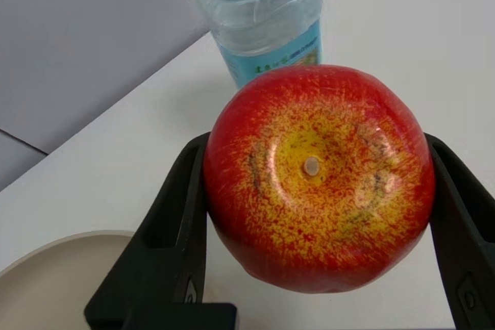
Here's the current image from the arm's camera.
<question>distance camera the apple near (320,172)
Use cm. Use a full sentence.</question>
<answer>From where the picture was taken, the apple near (320,172) is about 8.6 centimeters away.</answer>
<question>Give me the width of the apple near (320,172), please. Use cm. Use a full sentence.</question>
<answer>The true width of the apple near (320,172) is 6.4 centimeters.</answer>
